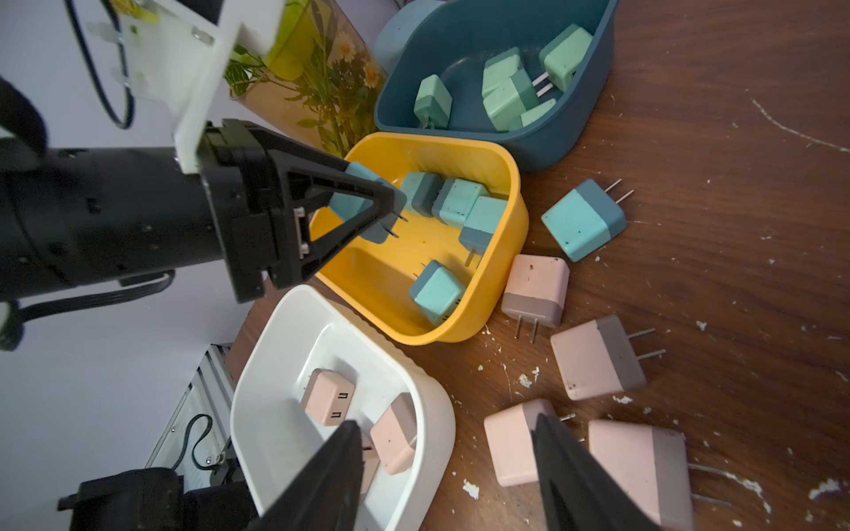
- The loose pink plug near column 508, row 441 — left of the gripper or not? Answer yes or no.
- No.
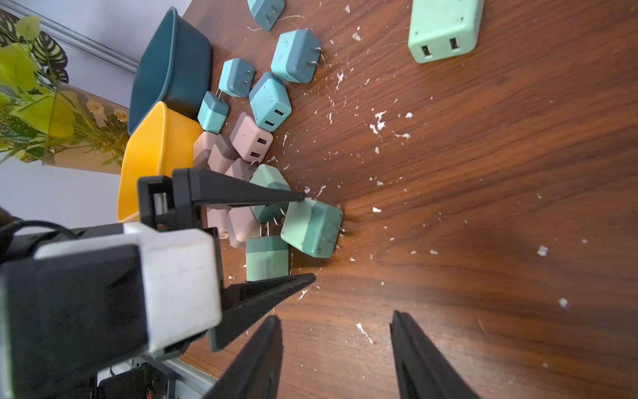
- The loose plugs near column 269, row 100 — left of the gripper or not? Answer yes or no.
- Yes.
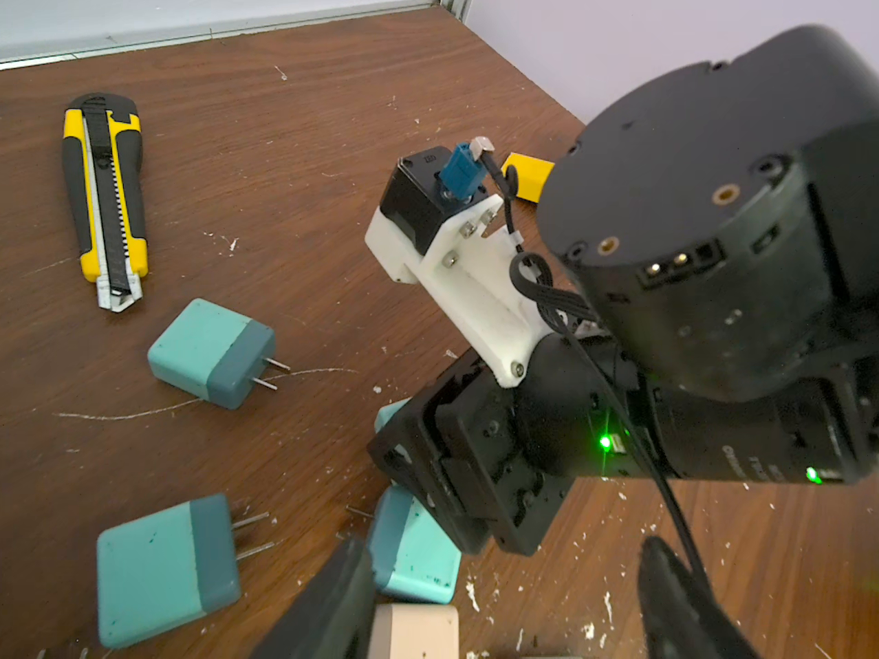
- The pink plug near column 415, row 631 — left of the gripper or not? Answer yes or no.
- Yes.
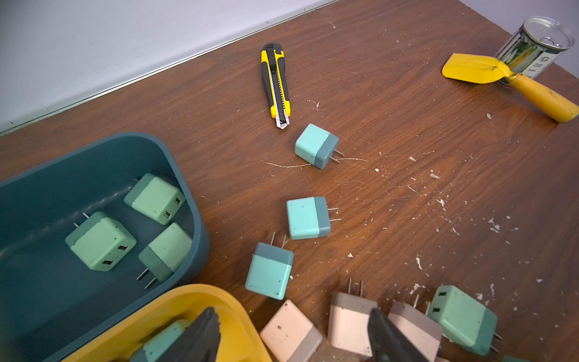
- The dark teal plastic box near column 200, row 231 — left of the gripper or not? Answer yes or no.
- Yes.
